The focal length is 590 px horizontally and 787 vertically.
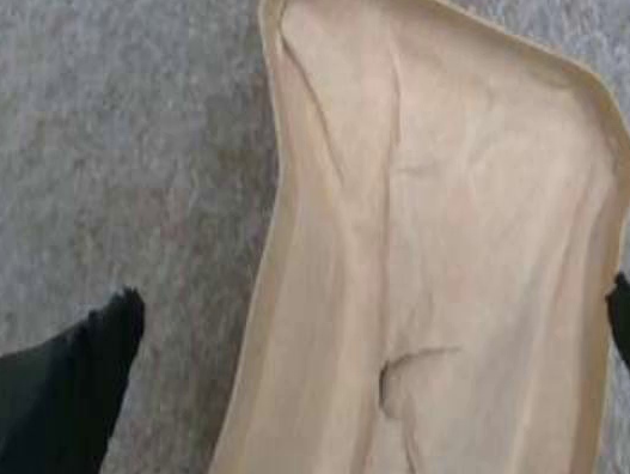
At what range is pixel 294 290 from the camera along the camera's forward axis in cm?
18.1

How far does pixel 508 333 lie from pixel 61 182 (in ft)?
0.501

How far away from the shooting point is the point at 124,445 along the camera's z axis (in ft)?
0.545

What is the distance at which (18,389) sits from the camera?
0.088 metres

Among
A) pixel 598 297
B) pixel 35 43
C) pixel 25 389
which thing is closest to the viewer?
pixel 25 389

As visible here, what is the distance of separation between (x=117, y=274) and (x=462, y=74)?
0.128 m

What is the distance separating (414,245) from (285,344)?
54mm

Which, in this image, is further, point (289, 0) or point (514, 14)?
point (514, 14)

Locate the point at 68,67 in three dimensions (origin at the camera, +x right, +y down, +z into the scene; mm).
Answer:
(-70, -36, 171)

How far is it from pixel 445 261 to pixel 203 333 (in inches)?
3.37

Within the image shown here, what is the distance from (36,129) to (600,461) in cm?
22.1

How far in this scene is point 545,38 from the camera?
233 millimetres

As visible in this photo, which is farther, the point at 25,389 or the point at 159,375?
the point at 159,375

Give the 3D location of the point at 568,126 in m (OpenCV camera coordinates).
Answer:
(0.098, -0.032, 0.224)

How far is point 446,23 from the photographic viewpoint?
0.691 ft

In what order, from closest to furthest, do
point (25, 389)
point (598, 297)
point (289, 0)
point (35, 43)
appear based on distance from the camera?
1. point (25, 389)
2. point (35, 43)
3. point (289, 0)
4. point (598, 297)

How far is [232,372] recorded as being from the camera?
17.9 centimetres

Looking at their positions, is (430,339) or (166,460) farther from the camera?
(430,339)

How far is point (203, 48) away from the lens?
18.5 cm

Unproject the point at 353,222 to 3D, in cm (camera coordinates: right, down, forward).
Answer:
(1.3, -0.3, 19.2)

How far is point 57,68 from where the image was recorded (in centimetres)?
17.0

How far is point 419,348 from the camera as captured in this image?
0.653 ft

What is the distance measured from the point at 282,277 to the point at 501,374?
0.283 feet
